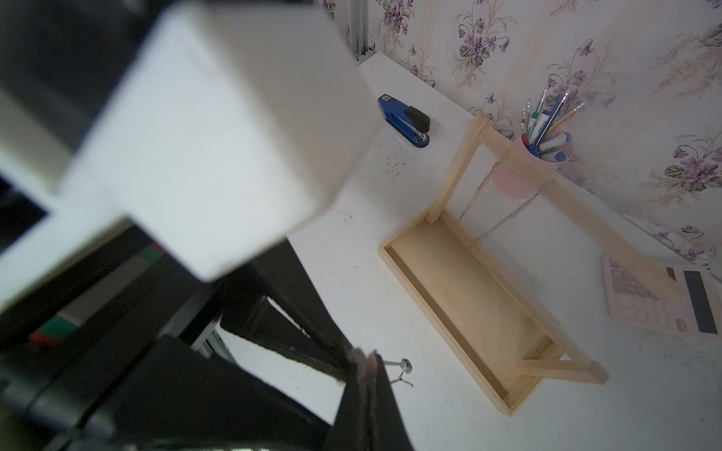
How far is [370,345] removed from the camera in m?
0.424

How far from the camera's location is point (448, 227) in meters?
0.499

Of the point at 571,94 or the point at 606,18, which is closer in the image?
the point at 606,18

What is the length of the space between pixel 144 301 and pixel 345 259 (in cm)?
41.3

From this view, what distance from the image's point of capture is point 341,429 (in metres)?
0.062

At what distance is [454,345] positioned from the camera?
393 mm

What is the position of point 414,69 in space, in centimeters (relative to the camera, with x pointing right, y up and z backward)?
(13.7, 38.7, -68.0)

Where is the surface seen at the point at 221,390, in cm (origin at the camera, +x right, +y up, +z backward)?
(-4.0, -4.3, -7.0)

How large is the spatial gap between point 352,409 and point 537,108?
1.767 feet

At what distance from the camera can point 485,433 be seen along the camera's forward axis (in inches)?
14.87

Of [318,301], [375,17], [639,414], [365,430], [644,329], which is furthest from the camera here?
[375,17]

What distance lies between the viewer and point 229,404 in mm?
71

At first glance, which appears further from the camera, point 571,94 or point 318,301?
point 571,94

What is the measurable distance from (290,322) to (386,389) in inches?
2.73

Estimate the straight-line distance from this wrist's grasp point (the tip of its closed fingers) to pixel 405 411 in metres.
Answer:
0.371

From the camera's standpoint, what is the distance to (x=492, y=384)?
0.401 metres

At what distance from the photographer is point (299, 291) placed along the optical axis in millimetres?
100

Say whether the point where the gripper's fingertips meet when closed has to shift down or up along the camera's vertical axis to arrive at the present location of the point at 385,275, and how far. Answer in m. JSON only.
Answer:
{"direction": "down", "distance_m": 0.039}

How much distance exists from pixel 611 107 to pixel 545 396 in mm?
477

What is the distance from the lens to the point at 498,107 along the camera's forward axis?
0.590 metres

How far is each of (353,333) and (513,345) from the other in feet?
0.875

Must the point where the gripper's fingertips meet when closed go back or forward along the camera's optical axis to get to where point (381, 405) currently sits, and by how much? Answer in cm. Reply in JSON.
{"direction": "back", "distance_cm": 2.6}

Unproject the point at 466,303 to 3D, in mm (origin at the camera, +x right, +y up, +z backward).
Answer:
(182, -132, -449)

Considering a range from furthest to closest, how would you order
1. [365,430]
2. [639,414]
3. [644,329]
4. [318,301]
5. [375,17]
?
[375,17] > [644,329] > [639,414] > [318,301] > [365,430]

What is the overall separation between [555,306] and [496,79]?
0.448 metres

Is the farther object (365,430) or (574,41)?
(574,41)

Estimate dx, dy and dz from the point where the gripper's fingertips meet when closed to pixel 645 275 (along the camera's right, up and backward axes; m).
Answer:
(0.253, 0.007, -0.132)
